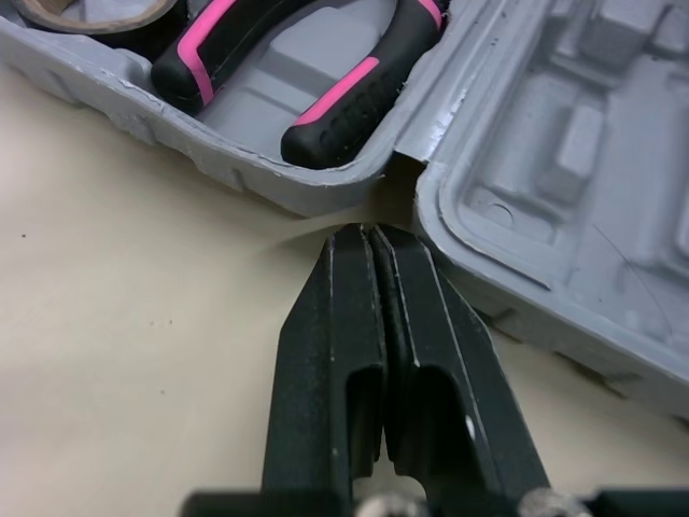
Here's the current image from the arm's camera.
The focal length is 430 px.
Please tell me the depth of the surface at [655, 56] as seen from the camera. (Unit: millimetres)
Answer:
~123 millimetres
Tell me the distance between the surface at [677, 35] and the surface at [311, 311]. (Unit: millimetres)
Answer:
~143 millimetres
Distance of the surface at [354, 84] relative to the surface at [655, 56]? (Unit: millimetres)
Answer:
~95 millimetres
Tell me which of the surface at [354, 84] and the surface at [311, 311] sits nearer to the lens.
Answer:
the surface at [311, 311]
